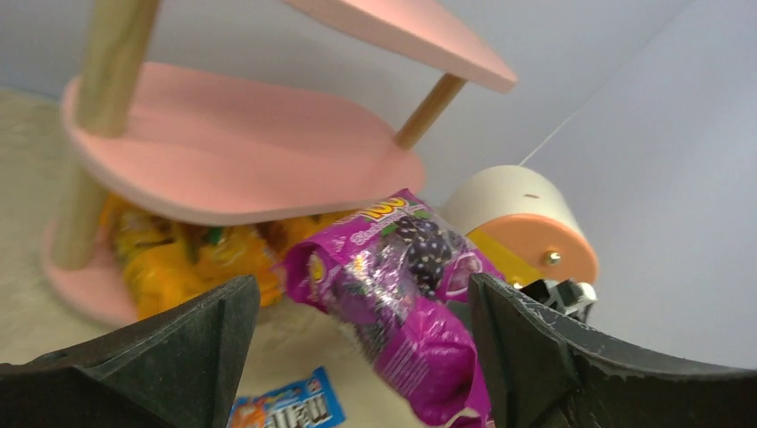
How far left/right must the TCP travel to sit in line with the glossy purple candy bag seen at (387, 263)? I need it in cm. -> right by 1.0 cm
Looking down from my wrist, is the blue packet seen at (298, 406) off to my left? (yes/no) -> yes
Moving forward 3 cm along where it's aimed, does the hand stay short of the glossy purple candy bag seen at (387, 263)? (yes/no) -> yes
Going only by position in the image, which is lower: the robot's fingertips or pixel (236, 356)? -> pixel (236, 356)
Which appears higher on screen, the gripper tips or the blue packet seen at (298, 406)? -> the gripper tips
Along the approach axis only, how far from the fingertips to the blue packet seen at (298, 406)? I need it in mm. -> ~40 mm
